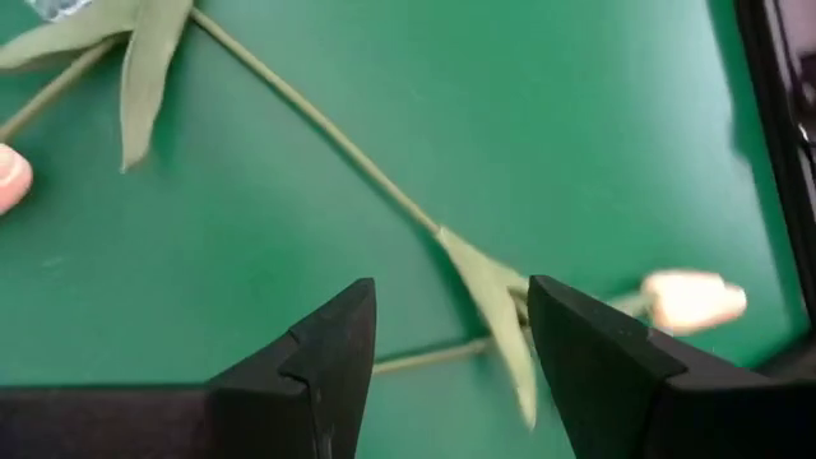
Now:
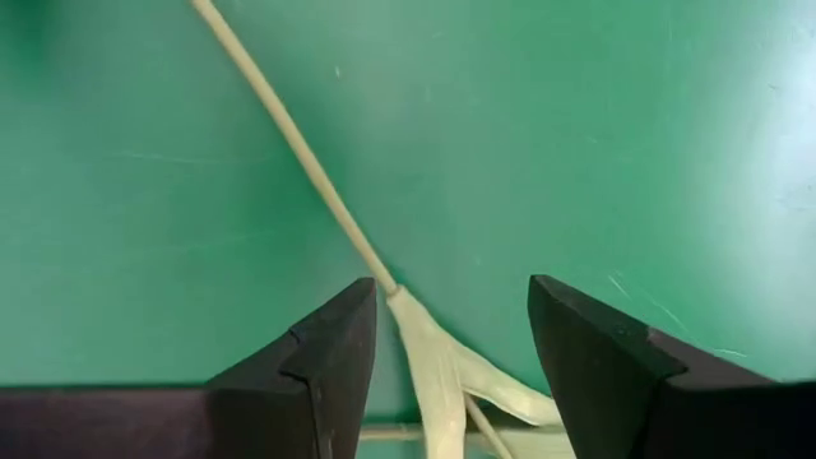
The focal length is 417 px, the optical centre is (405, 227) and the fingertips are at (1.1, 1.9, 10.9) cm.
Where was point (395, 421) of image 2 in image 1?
[463, 339]
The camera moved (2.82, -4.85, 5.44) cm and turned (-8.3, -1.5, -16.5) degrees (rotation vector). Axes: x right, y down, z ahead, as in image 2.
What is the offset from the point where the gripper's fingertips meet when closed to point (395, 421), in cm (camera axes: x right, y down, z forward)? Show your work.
Same point in image 1: (463, 339)
Lens distortion: small
With the camera's turn undone = (463, 339) rotated by (8.3, 1.5, 16.5) degrees = (447, 290)
Disparity in y = 290 - 421 = -131 px
Pixels from centre = 290 - 227 = 63 px
Depth = (focal length * move down - pixels from centre * move ahead) / disparity = (417 * (-4.85) - 63 * 5.44) / (-131) = (-2022.45 - 342.72) / (-131) = -2365.17 / (-131) = 18.1 cm
Right of the camera = (x - centre x) * depth / focal length = (395 - 405) * 18.1 / 417 = -0.4 cm
Down from the camera = (y - centre y) * depth / focal length = (421 - 227) * 18.1 / 417 = 8.4 cm
Offset = (right, down, depth) - fingertips = (-0.4, 8.4, 18.1) - (1.1, 1.9, 10.9) = (-1.5, 6.5, 7.2) cm
Between the fingers? no
